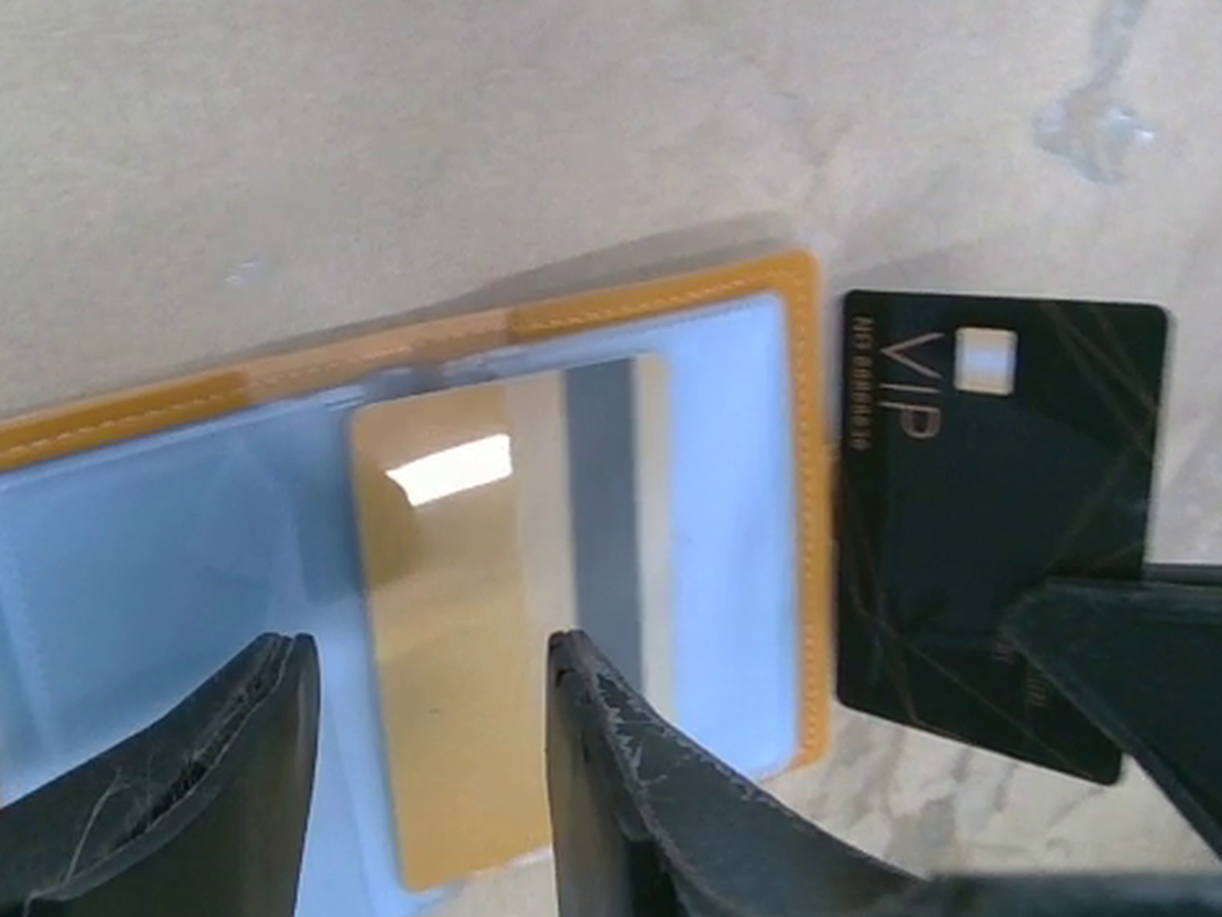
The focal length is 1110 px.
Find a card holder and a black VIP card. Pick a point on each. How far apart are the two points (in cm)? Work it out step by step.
Card holder: pixel (78, 543), depth: about 15.2 cm
Black VIP card: pixel (998, 388), depth: about 18.5 cm
Offset across the image: about 14.4 cm
Depth offset = 18.5 - 15.2 = 3.3 cm
Total distance = sqrt(offset across the image^2 + depth offset^2) = sqrt(14.4^2 + 3.3^2) = 14.8 cm
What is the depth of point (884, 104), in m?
0.20
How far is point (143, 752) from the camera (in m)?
0.10
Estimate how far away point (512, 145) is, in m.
0.17
